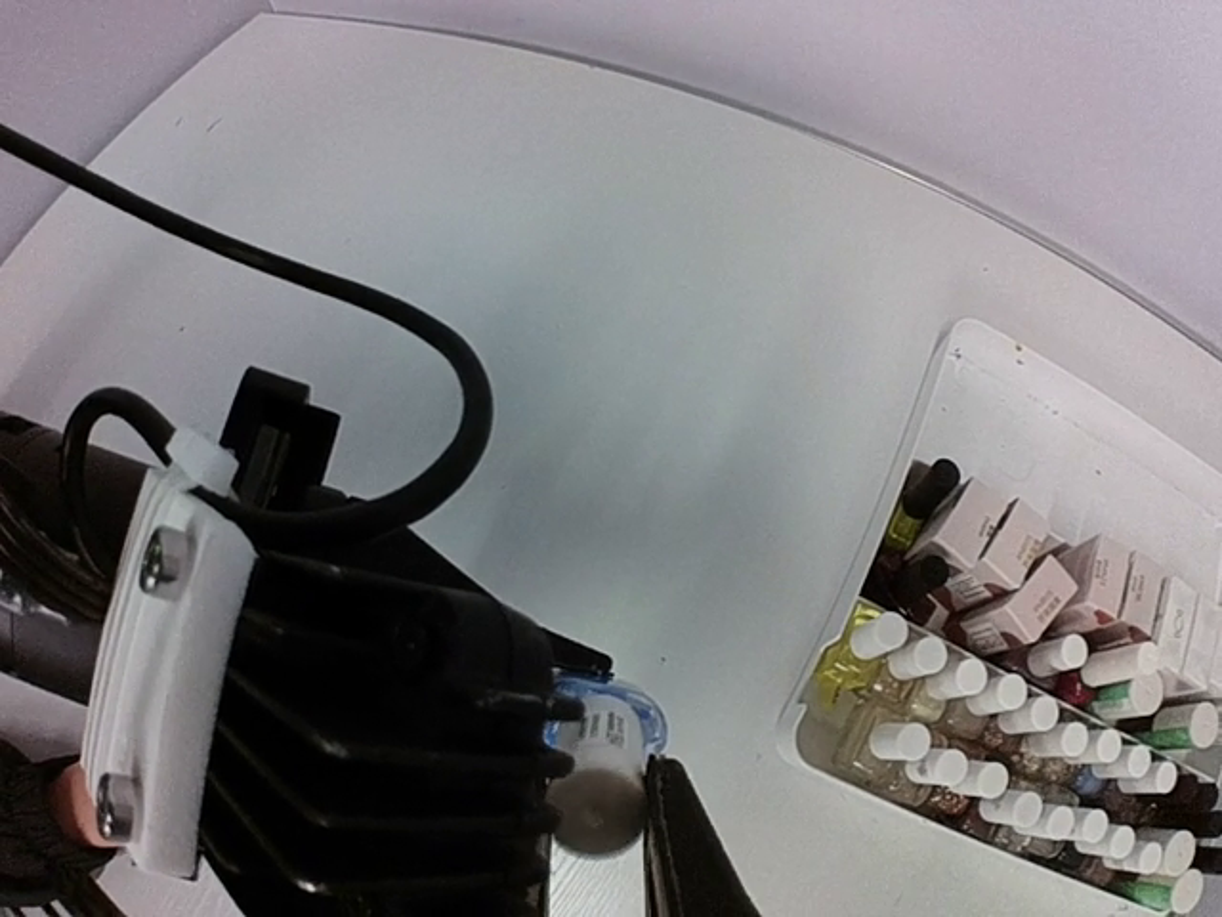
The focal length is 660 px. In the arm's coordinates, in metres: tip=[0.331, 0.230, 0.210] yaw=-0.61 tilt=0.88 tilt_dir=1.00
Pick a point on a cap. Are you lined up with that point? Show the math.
Cap: at (1003, 696)
Spot straight below the gripper: (593, 795)
Gap right in the image ≈ 0.162 m
Gap up in the image ≈ 0.008 m
Image right, in the arm's axes = (cos(yaw), sin(yaw)) = (cos(-0.61), sin(-0.61)) = (0.820, -0.573)
Image up, in the arm's axes = (-sin(yaw), cos(yaw)) = (0.573, 0.820)
Move = gap right · image right + gap up · image up = 0.162 · (0.820, -0.573) + 0.008 · (0.573, 0.820) = (0.137, -0.086) m
Target = tip + move = (0.331, 0.230) + (0.137, -0.086) = (0.468, 0.144) m
Length of the move = √(0.137² + (-0.086)²) = 0.162 m
Lined up (within 0.02 m)? 0.162 ≥ 0.02, so no
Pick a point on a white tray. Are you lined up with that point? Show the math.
White tray: at (1024, 428)
Spot straight below the gripper: (593, 795)
Gap right in the image ≈ 0.254 m
Gap up in the image ≈ 0.162 m
Image right, in the arm's axes = (cos(yaw), sin(yaw)) = (cos(-0.61), sin(-0.61)) = (0.820, -0.573)
Image up, in the arm's axes = (-sin(yaw), cos(yaw)) = (0.573, 0.820)
Move = gap right · image right + gap up · image up = 0.254 · (0.820, -0.573) + 0.162 · (0.573, 0.820) = (0.301, -0.013) m
Target = tip + move = (0.331, 0.230) + (0.301, -0.013) = (0.632, 0.217) m
Length of the move = √(0.301² + (-0.013)²) = 0.301 m
Lined up (within 0.02 m)? 0.301 ≥ 0.02, so no
